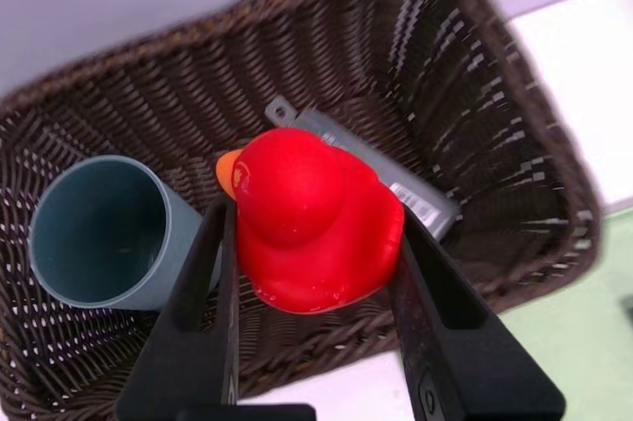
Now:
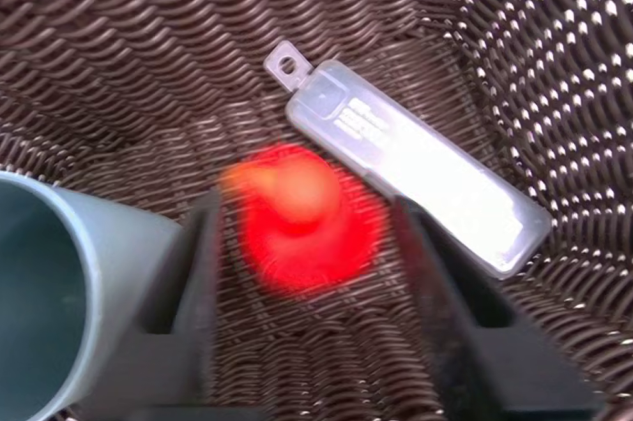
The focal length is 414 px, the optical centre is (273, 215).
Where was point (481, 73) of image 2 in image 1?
[411, 117]
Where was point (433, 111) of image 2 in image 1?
[381, 142]
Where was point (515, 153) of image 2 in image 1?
[437, 168]
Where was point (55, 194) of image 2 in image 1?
[149, 168]
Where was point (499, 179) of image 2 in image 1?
[425, 184]
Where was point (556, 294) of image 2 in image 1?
[464, 256]
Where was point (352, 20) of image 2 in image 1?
[324, 83]
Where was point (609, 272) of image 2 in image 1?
[496, 235]
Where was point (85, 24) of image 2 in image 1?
[153, 83]
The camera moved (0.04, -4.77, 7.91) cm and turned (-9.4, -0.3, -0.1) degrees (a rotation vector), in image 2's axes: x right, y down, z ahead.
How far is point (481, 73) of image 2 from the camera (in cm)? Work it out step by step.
Match in image 1: (411, 117)
Lens distortion: small
Corrected for the turn = (411, 117) rotated by (9.4, 0.3, 0.1) degrees = (421, 42)
Disparity in x = 421 - 481 = -60 px
Pixels from centre = 421 - 273 = 148 px
Depth = (focal length × move right - pixels from centre × move ahead) / disparity = (414 × 0.04 - 148 × 7.91) / (-60) = (16.56 - 1170.68) / (-60) = -1154.12 / (-60) = 19.2 cm
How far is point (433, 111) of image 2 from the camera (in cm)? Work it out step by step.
Match in image 1: (381, 142)
Lens distortion: small
Corrected for the turn = (381, 142) rotated by (9.4, 0.3, 0.1) degrees = (388, 69)
Disparity in x = 388 - 433 = -45 px
Pixels from centre = 388 - 273 = 115 px
Depth = (focal length × move right - pixels from centre × move ahead) / disparity = (414 × 0.04 - 115 × 7.91) / (-45) = (16.56 - 909.65) / (-45) = -893.09 / (-45) = 19.8 cm
